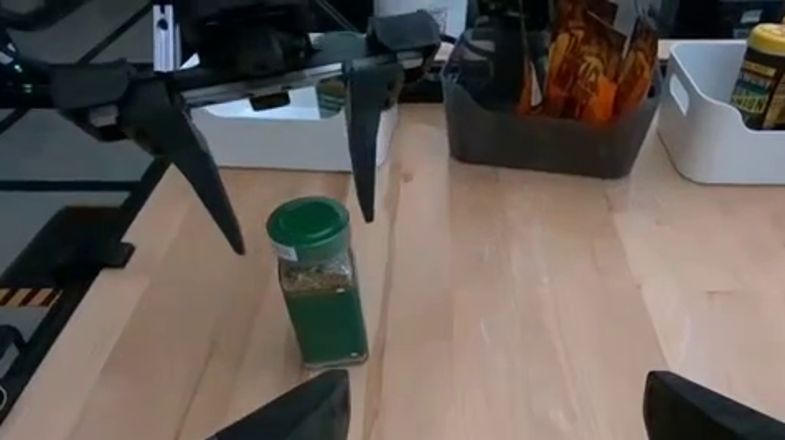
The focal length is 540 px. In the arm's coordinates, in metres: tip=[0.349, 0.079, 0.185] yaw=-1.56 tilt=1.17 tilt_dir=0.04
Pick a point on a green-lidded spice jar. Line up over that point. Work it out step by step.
Green-lidded spice jar: pixel (309, 234)
Going straight down, the gripper lands: below the picture
Offset right in the picture ≈ -0.089 m
Offset up in the picture ≈ 0.158 m
Picture right, in the arm's axes = (cos(yaw), sin(yaw)) = (cos(-1.56), sin(-1.56)) = (0.011, -1.000)
Picture up, in the arm's axes = (-sin(yaw), cos(yaw)) = (1.000, 0.011)
Move = offset right · picture right + offset up · picture up = -0.089 · (0.011, -1.000) + 0.158 · (1.000, 0.011) = (0.157, 0.091) m
Target = tip + move = (0.349, 0.079) + (0.157, 0.091) = (0.506, 0.170) m
Distance to move = √(0.157² + 0.091²) = 0.181 m
Lined up already (within 0.02 m)? 0.181 ≥ 0.02, so no
